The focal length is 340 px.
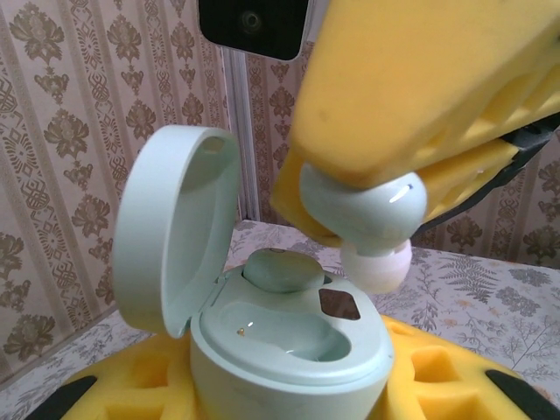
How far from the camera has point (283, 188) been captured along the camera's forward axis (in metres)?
0.062

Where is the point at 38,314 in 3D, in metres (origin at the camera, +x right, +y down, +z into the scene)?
(-0.368, 0.156, 0.506)

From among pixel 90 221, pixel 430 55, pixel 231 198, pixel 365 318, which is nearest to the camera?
pixel 430 55

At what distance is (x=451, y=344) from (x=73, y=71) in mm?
612

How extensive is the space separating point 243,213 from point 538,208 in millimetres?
672

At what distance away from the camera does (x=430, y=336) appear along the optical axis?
75mm

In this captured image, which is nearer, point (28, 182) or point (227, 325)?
point (227, 325)

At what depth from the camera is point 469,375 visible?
0.061 m

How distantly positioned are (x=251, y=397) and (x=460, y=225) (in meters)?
0.772

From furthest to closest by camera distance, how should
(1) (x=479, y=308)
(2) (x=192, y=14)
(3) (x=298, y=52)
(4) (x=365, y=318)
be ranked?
(2) (x=192, y=14) > (1) (x=479, y=308) > (3) (x=298, y=52) > (4) (x=365, y=318)

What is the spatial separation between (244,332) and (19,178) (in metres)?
0.540

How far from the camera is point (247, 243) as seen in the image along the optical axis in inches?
30.68

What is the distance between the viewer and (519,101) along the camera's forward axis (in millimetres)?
55

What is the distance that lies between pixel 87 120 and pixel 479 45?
0.612m

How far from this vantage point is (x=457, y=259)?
66.0 cm

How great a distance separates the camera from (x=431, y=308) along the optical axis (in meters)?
0.536

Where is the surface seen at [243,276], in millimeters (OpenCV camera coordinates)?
(-10, 16, 85)

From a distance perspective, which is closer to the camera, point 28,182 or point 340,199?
point 340,199

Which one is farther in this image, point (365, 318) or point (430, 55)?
point (365, 318)

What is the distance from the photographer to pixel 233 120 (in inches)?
33.83

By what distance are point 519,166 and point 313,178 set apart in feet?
0.235

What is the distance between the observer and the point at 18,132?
458mm

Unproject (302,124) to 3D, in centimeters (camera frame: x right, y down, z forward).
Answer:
(0.3, -1.2, 5.0)
